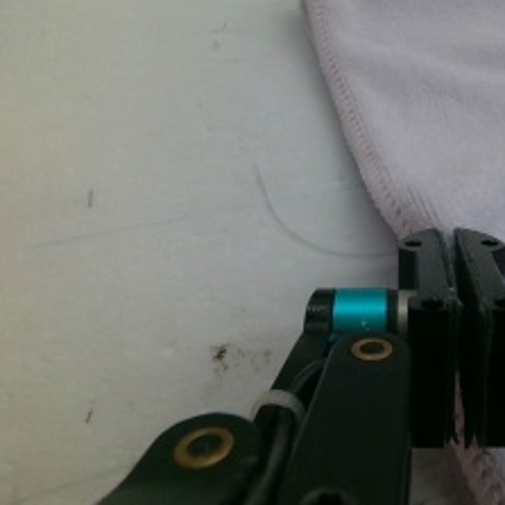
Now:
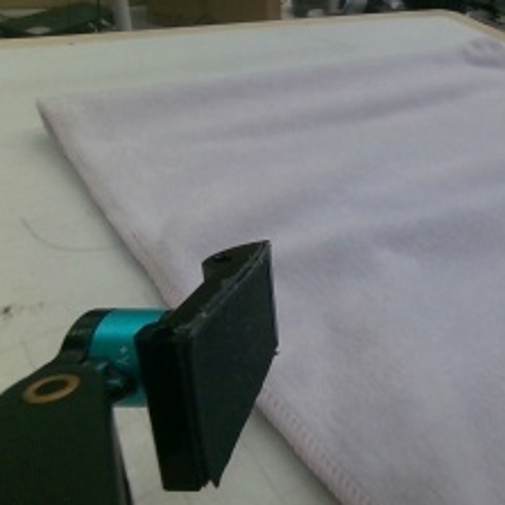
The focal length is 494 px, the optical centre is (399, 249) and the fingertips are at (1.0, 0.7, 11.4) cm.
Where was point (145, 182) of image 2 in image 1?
[420, 123]
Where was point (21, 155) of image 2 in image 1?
[266, 50]
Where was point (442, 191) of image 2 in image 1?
out of view
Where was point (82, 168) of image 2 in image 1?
[338, 86]
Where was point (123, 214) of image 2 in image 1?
[384, 168]
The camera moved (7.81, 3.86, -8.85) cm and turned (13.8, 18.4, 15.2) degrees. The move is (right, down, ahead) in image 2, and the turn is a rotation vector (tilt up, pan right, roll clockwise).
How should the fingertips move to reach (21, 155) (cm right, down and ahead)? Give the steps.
Same point in image 1: (266, 50)
Lens distortion: small
Corrected for the turn = (266, 50) rotated by (-13.8, -18.4, -15.2) degrees = (49, 224)
Disparity in y = 224 - 155 = 69 px
Pixels from centre = 224 - 249 = -25 px
Depth = (focal length * move down - pixels from centre * move ahead) / disparity = (494 * 3.86 - (-25) * (-8.85)) / 69 = (1906.84 - 221.25) / 69 = 1685.59 / 69 = 24.4 cm
Right of the camera ≈ -18.9 cm
Down from the camera ≈ -4.7 cm
From the fingertips = (right, down, depth) - fingertips = (-18.9, -4.7, 24.4) - (1.0, 0.7, 11.4) = (-19.9, -5.4, 13.0) cm
Between the fingers? no
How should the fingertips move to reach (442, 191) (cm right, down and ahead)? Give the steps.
Same point in image 1: out of view, so can't triangulate
Estimated depth ≈ 28.1 cm
Right of the camera = (x - centre x) * depth / focal length = (442 - 399) * 28.1 / 494 = 2.4 cm
Down from the camera = (y - centre y) * depth / focal length = (191 - 249) * 28.1 / 494 = -3.3 cm
From the fingertips = (right, down, depth) - fingertips = (2.4, -3.3, 28.1) - (1.0, 0.7, 11.4) = (1.4, -4.0, 16.7) cm
Between the fingers? no
